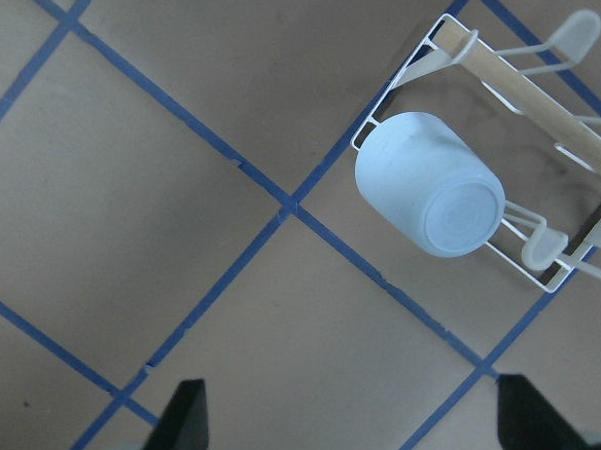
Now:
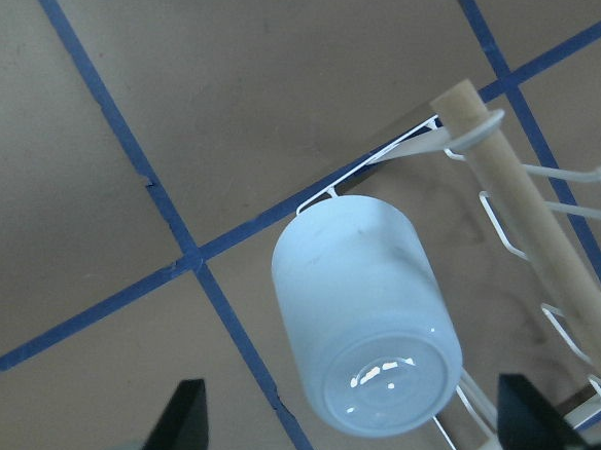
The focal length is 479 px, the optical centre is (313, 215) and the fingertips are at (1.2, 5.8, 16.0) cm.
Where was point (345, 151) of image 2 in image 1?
[369, 86]
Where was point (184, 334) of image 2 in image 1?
[303, 259]
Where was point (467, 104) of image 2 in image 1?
[454, 34]
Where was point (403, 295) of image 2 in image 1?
[454, 162]
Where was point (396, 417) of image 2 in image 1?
[473, 236]
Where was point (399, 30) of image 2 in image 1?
out of view
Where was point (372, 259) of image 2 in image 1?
[426, 149]
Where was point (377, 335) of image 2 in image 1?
[447, 189]
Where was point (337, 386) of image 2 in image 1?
[433, 229]
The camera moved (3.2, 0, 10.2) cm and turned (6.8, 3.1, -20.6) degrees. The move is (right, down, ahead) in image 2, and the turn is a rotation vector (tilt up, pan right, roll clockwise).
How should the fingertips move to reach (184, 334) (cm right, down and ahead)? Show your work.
Same point in image 1: (303, 259)
Lens distortion: small
Without the rotation = (303, 259) rotated by (-6.8, -3.1, 20.6) degrees = (252, 305)
Shift in x = 252 - 184 = 68 px
Pixels from centre = 252 - 313 = -61 px
Depth = (focal length · move right - pixels from centre · move ahead) / shift = (479 · 3.2 - (-61) · 10.2) / 68 = (1532.8 - (-622.2)) / 68 = 2155 / 68 = 31.7 cm
Right of the camera = (x - centre x) · depth / focal length = (184 - 313) · 31.7 / 479 = -8.5 cm
Down from the camera = (y - centre y) · depth / focal length = (334 - 215) · 31.7 / 479 = 7.9 cm
From the fingertips = (right, down, depth) - fingertips = (-8.5, 7.9, 31.7) - (1.2, 5.8, 16.0) = (-9.7, 2.1, 15.7) cm
Between the fingers? no
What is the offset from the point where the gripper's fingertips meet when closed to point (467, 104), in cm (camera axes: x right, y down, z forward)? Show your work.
Same point in image 1: (454, 34)
Lens distortion: small
Without the rotation = (454, 34) rotated by (-6.8, -3.1, 20.6) degrees = (465, 151)
Shift in y = 151 - 104 = 47 px
Pixels from centre = 151 - 215 = -64 px
Depth = (focal length · move down - pixels from centre · move ahead) / shift = (479 · 0 - (-64) · 10.2) / 47 = (0 - (-652.8)) / 47 = 652.8 / 47 = 13.9 cm
Right of the camera = (x - centre x) · depth / focal length = (467 - 313) · 13.9 / 479 = 4.5 cm
Down from the camera = (y - centre y) · depth / focal length = (104 - 215) · 13.9 / 479 = -3.2 cm
From the fingertips = (right, down, depth) - fingertips = (4.5, -3.2, 13.9) - (1.2, 5.8, 16.0) = (3.3, -9.0, -2.1) cm
Between the fingers? no
